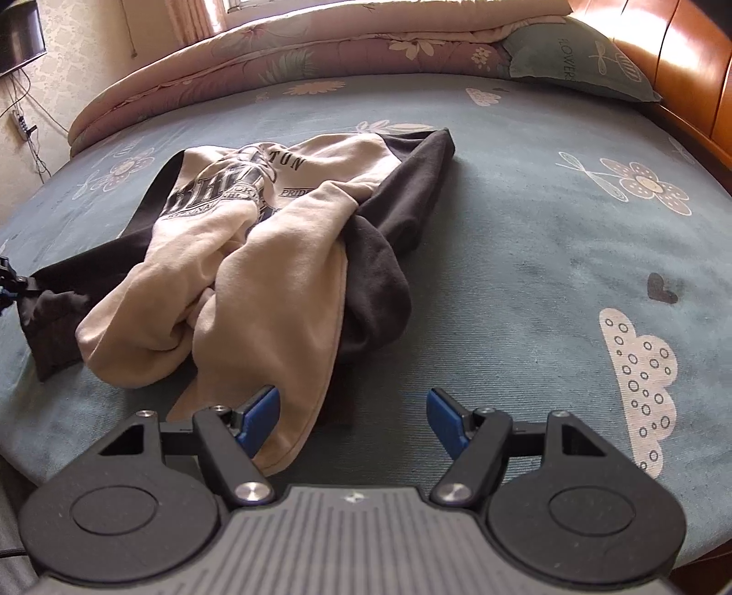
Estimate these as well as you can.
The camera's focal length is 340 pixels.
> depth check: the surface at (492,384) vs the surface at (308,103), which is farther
The surface at (308,103).
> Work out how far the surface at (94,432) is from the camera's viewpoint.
~20.1 cm.
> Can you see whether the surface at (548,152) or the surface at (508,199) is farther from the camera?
The surface at (548,152).
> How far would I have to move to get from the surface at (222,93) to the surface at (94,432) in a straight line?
~101.9 cm.
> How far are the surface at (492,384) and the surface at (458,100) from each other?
~58.5 cm.
